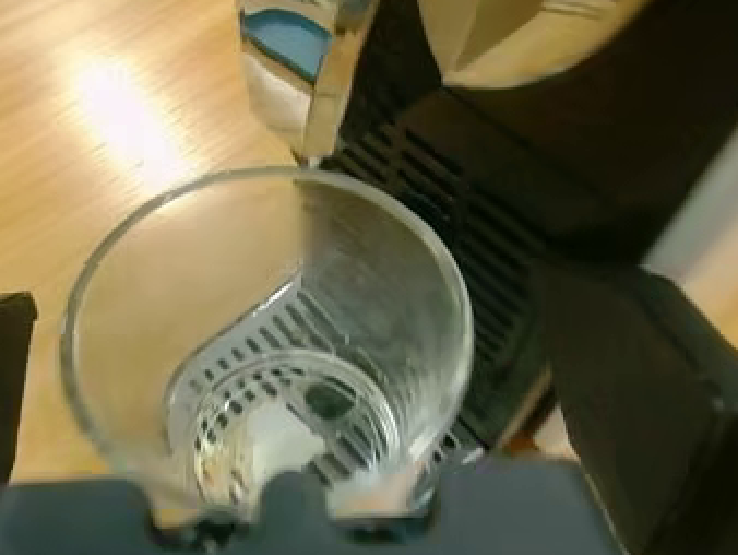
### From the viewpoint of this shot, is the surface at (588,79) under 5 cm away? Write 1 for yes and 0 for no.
0

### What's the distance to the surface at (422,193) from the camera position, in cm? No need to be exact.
The surface at (422,193) sits about 14 cm away.

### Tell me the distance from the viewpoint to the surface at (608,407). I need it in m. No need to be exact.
It's about 0.10 m away.

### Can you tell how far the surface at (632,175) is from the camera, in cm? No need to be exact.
Maybe 10 cm.

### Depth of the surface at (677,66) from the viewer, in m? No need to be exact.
Its depth is about 0.08 m.

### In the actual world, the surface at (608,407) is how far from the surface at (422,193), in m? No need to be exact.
0.06 m

